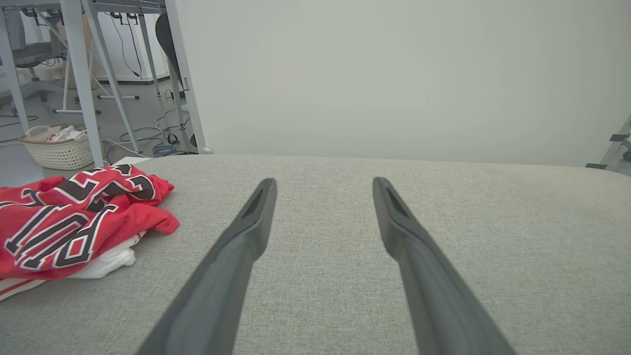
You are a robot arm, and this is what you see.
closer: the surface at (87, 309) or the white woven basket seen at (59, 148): surface at (87, 309)
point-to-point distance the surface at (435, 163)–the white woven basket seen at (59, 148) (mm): 1465
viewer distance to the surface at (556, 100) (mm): 570
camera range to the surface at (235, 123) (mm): 702
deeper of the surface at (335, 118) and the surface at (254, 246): surface at (335, 118)
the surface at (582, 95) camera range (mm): 557
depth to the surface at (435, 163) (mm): 472
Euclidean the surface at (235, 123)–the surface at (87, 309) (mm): 565
